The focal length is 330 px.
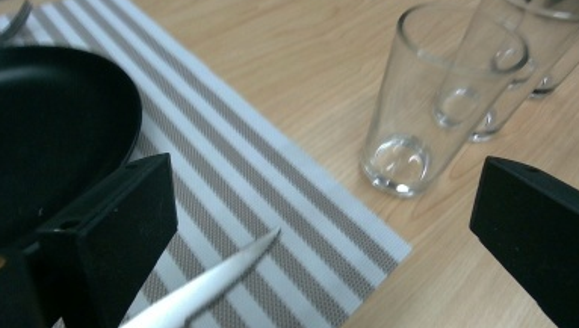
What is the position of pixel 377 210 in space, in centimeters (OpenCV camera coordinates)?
(6.0, 3.2, 22.4)

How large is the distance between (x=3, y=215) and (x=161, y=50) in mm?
194

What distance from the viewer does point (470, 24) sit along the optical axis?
0.587 feet

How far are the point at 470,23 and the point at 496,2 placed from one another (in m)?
0.03

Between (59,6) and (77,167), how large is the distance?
255mm

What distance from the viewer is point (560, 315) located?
0.224 feet

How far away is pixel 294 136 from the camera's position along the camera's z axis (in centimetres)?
26.2

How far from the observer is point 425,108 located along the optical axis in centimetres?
16.5

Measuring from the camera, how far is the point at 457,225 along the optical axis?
219mm

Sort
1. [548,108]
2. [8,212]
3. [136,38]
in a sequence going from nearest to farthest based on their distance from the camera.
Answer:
1. [8,212]
2. [548,108]
3. [136,38]

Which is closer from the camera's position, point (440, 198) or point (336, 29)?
point (440, 198)

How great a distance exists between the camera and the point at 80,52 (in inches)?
10.90

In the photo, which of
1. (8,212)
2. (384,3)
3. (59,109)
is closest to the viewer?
(8,212)

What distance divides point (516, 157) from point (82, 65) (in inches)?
14.29

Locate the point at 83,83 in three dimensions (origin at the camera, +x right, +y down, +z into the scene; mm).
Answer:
(-171, -67, 273)

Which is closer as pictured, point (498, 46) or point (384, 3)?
point (498, 46)

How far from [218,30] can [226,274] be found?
0.859ft

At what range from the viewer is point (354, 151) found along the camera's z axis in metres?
0.26

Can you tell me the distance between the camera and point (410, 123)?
6.96 inches

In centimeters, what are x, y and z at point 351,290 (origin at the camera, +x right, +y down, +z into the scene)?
(3.6, 7.4, 19.1)

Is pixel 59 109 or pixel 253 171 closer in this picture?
pixel 253 171

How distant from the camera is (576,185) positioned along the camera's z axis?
0.24 metres

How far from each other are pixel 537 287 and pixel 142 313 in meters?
0.18
